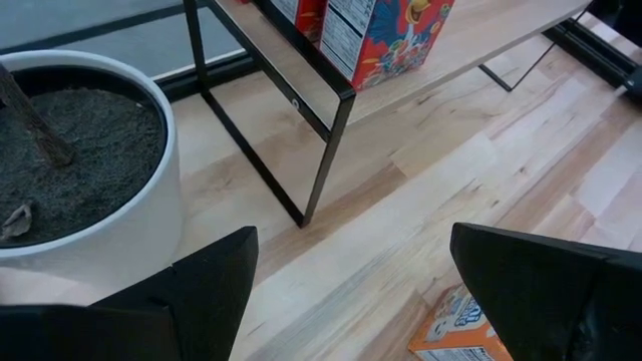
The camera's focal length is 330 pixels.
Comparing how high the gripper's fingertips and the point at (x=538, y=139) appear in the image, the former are lower.
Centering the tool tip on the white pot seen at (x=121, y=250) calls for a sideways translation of 5.1 inches left.
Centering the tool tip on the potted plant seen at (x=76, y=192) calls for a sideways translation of 5.8 inches left.
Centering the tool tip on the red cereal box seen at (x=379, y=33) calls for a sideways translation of 0.8 inches right.
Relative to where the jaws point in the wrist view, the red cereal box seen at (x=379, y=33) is 2.9 inches up.
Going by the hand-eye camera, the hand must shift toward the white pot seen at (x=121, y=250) down.
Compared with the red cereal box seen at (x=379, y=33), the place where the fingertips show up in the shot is lower.
